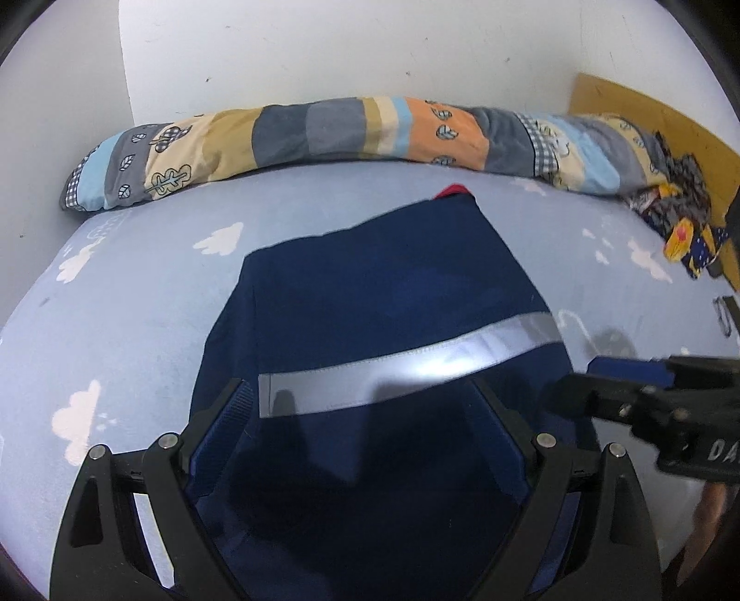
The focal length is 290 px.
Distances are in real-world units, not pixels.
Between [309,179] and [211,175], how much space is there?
0.733ft

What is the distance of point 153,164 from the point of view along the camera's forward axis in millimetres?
449

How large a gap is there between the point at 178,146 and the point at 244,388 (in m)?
0.61

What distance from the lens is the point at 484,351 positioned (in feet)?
0.51

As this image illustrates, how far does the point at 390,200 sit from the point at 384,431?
361 mm

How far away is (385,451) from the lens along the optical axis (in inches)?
4.84

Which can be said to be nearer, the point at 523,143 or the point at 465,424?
the point at 465,424

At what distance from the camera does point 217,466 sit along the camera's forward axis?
73mm

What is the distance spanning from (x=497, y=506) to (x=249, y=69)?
1.17 meters

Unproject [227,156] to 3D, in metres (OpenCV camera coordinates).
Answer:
(-0.259, -0.295, 0.477)

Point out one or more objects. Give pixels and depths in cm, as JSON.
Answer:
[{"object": "navy garment", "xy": [379, 315], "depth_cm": 17.3}, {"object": "bed sheet", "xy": [139, 324], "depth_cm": 24.5}]

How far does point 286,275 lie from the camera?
195 millimetres

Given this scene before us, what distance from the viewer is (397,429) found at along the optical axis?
0.13 metres

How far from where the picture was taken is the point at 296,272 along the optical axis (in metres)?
0.20

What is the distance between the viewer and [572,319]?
234 millimetres

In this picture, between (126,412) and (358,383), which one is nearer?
(358,383)

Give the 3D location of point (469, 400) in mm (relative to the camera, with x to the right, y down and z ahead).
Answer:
(45, 39, 103)

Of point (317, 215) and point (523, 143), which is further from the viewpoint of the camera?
point (523, 143)
